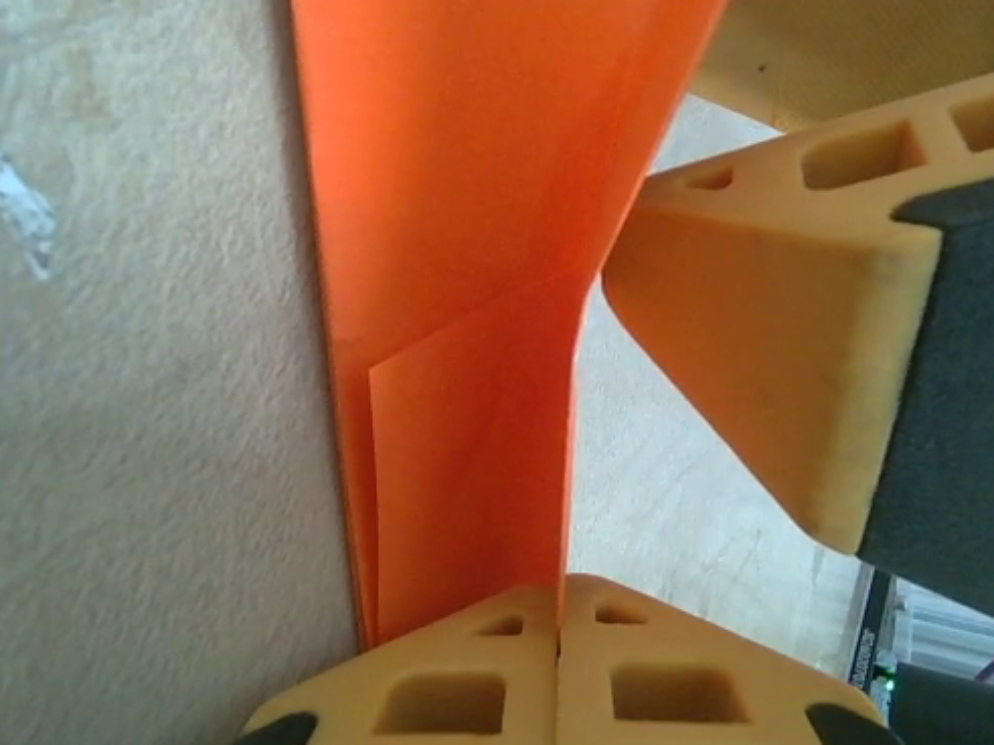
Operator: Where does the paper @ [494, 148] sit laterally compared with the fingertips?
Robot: Left 0.6 cm
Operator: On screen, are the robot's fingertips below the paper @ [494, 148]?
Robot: Yes
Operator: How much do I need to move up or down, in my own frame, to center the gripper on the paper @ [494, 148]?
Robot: Up 5.3 cm
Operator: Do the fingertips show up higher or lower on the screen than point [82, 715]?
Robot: Higher
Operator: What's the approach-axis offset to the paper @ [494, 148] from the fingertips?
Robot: 1.0 cm
